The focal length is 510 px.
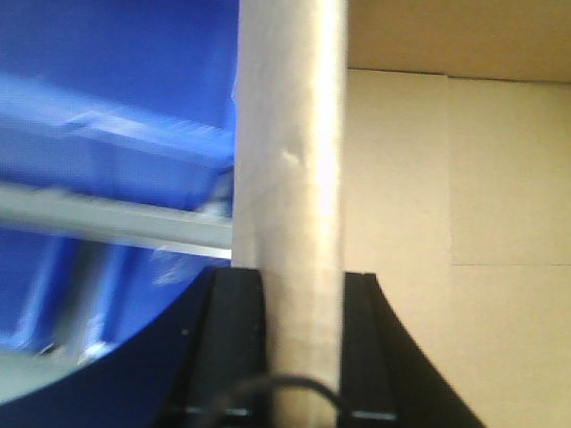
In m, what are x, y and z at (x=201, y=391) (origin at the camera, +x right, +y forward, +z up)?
(-0.012, 0.077, -0.026)

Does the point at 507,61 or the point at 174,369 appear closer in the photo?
the point at 174,369

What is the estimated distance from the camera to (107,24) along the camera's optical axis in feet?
1.904

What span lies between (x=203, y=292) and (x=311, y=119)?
0.040m

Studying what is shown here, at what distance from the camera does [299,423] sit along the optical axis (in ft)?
0.270

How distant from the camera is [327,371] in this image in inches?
3.32

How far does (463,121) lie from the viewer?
1.123 feet

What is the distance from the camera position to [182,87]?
57.2 centimetres

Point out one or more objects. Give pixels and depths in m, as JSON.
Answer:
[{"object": "box", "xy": [479, 229], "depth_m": 0.336}]

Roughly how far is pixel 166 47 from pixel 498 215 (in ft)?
1.375

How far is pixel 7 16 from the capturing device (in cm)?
55.5

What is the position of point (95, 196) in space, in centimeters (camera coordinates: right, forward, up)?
(-19.6, 52.9, 1.8)

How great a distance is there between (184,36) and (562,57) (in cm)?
41.9

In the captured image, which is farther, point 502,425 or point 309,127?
point 502,425

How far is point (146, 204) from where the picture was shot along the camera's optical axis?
547 mm

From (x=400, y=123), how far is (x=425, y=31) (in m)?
0.063

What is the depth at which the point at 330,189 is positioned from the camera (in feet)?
0.307

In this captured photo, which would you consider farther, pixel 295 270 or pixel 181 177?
pixel 181 177
